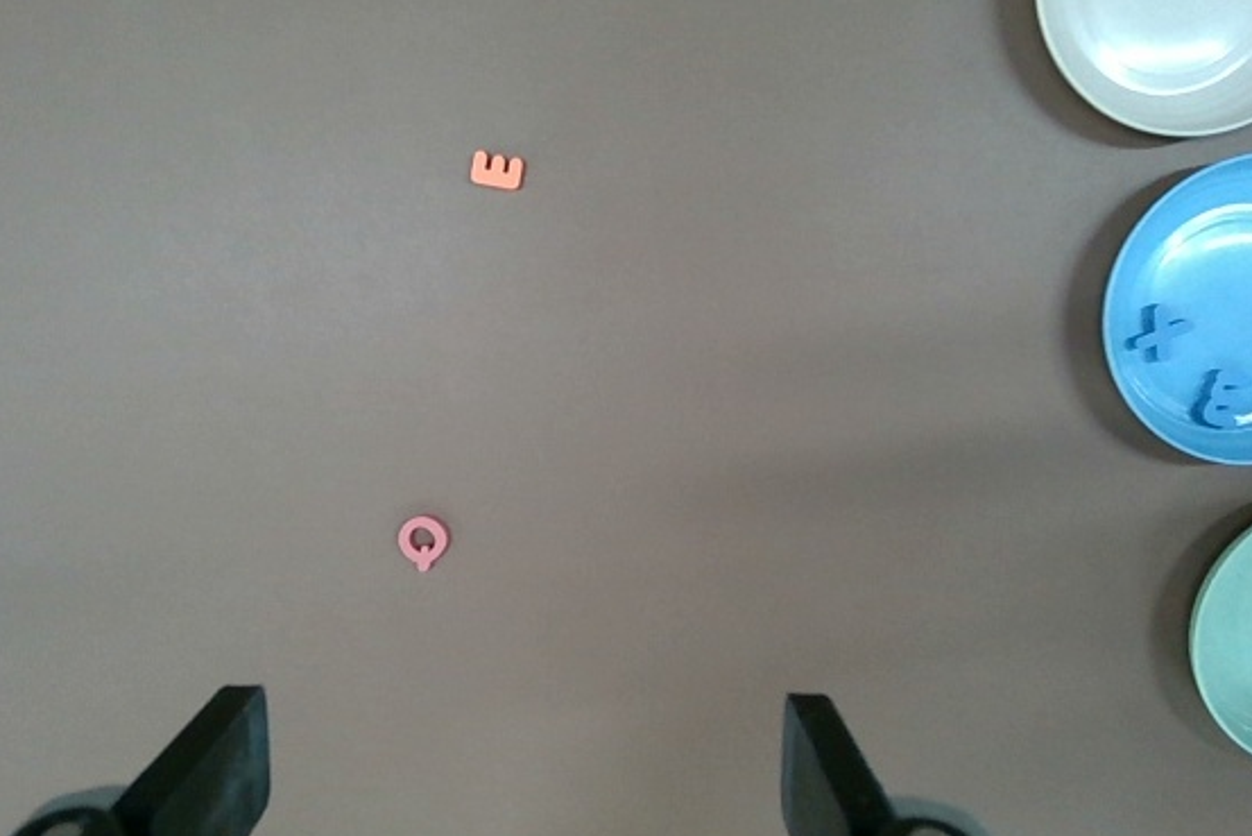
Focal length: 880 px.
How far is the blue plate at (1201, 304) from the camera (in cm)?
56.2
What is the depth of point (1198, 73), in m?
0.55
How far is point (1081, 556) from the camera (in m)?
0.60
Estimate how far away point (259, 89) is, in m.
0.57
